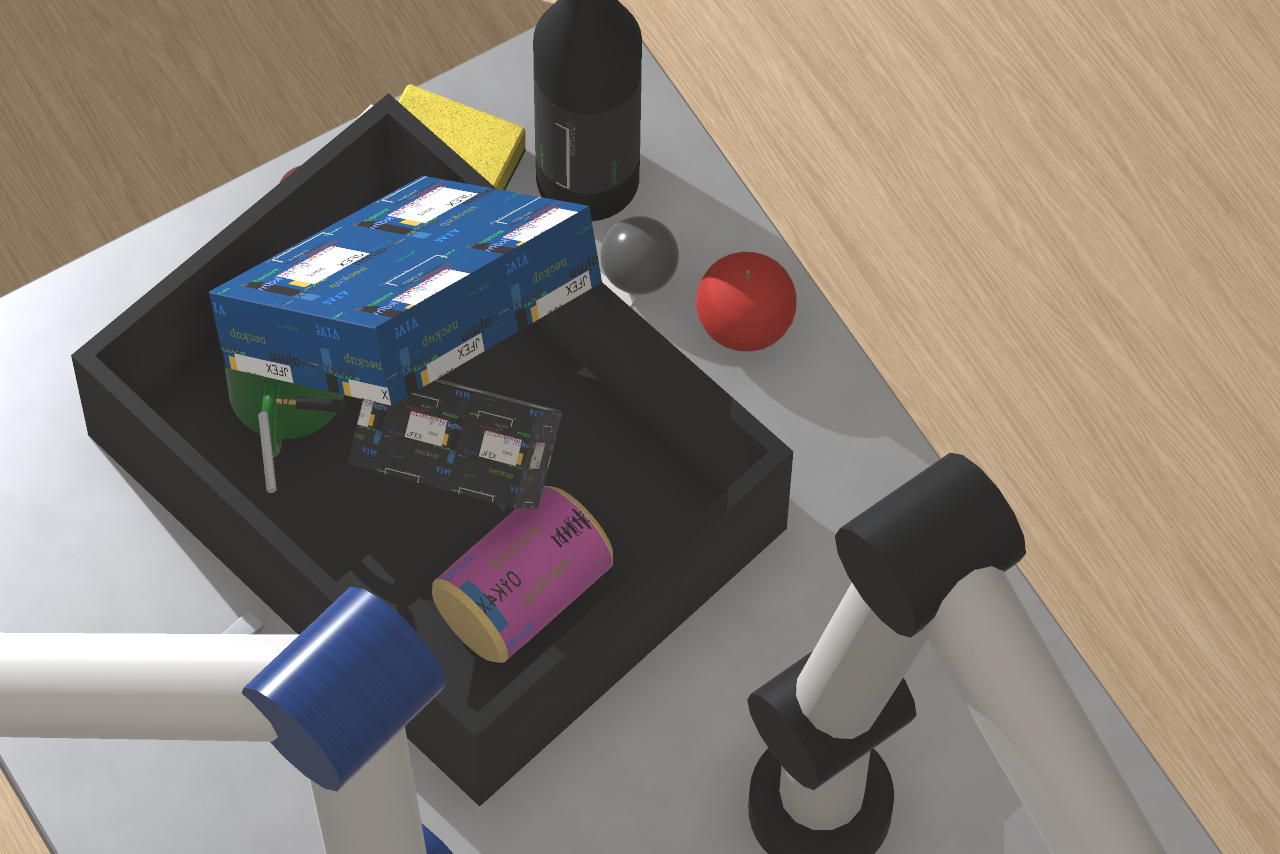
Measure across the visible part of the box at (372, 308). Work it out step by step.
Actual size ≈ 24.7 cm
Edges: (253, 373), (569, 202)
Apparent size = √((569 − 253)² + (373 − 202)²) = 359 px
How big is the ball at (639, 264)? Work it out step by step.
Actual size ≈ 5.6 cm
Edges: (639, 216), (639, 294)
Apparent size = 294 − 216 = 78 px
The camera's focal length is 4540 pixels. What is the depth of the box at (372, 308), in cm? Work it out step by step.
Depth = focal length × actual size ÷ apparent size = 4540 × 24.7 ÷ 359 = 312.4 cm
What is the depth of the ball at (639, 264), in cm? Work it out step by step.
Depth = focal length × actual size ÷ apparent size = 4540 × 5.6 ÷ 78 = 325.9 cm
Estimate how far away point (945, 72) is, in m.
4.09
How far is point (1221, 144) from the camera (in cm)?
406.1
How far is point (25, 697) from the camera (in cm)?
265.6
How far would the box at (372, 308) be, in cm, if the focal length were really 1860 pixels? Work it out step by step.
Depth = focal length × actual size ÷ apparent size = 1860 × 24.7 ÷ 359 = 128.0 cm
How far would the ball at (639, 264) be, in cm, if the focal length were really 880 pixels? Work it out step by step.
Depth = focal length × actual size ÷ apparent size = 880 × 5.6 ÷ 78 = 63.2 cm
